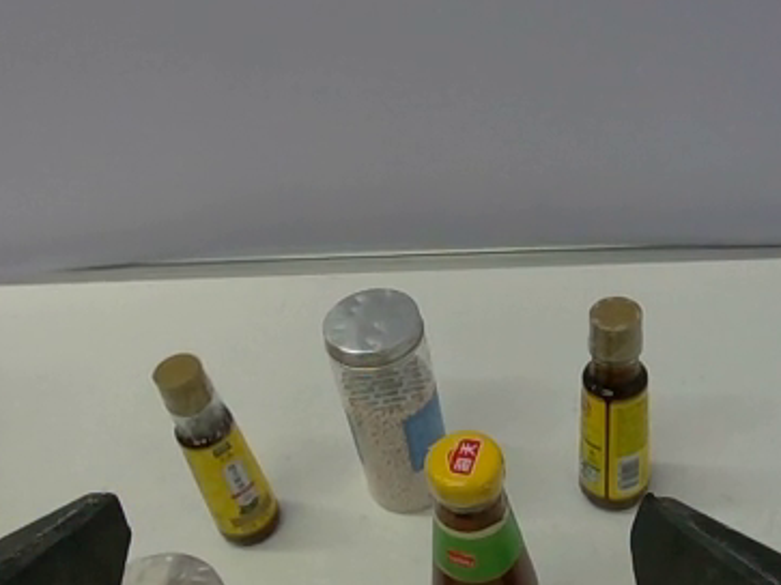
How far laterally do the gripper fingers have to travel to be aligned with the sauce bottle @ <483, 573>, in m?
right by 0.048m
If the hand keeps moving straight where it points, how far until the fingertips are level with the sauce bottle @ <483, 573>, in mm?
about 106mm
